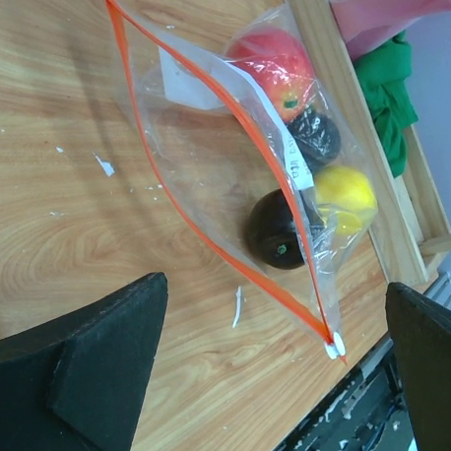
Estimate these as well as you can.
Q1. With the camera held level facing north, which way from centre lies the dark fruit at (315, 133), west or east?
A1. East

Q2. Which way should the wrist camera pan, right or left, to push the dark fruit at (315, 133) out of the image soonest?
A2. Left

